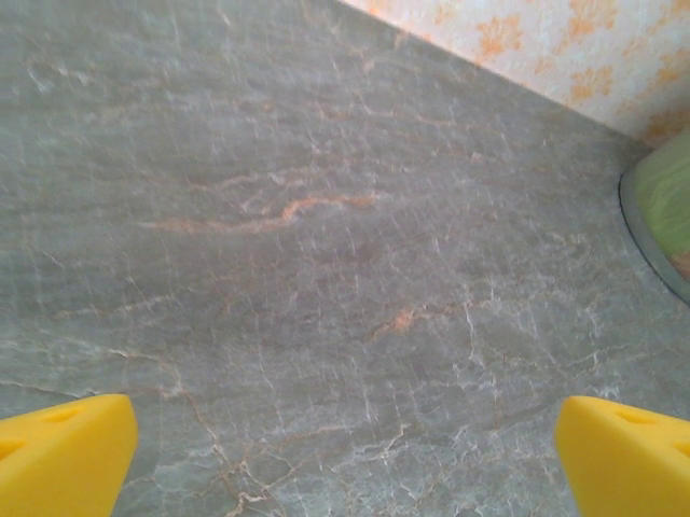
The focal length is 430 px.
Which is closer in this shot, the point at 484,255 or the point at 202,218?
the point at 202,218

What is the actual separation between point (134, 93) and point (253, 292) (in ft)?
0.544

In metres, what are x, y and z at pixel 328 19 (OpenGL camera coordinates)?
(-0.011, 0.239, -0.420)

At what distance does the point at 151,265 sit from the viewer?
0.250 meters

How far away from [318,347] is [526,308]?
19.6 cm

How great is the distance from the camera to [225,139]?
0.309 meters

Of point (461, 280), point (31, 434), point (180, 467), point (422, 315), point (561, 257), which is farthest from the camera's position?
point (561, 257)

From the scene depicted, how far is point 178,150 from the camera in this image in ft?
0.950

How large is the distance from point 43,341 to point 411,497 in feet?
0.730

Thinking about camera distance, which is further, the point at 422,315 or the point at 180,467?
the point at 422,315

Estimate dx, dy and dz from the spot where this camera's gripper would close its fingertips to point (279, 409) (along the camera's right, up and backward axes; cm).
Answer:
(-3.6, -5.3, -15.2)

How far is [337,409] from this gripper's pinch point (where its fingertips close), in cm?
17.5

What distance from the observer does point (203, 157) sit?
0.295 meters

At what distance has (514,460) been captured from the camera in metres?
0.294

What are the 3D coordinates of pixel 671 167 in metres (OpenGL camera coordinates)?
(0.362, 0.101, -0.459)

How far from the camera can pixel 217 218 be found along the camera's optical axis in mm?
280

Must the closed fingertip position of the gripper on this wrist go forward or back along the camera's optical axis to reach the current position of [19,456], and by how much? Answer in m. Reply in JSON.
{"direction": "back", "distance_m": 0.029}

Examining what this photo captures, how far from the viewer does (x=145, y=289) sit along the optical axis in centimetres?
24.3

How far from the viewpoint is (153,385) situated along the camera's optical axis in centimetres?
22.4

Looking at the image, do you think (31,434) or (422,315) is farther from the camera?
(422,315)

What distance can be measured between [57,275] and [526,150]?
0.450m

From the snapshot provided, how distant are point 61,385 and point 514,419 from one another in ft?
0.951

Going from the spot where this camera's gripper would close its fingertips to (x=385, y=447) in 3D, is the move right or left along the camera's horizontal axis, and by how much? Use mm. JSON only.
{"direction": "right", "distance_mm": 27}

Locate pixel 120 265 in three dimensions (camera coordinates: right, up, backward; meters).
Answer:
(-0.126, -0.003, -0.243)

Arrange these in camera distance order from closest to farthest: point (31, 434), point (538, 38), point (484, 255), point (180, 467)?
point (31, 434)
point (180, 467)
point (484, 255)
point (538, 38)

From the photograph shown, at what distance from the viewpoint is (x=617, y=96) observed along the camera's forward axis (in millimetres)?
536

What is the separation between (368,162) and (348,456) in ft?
0.746
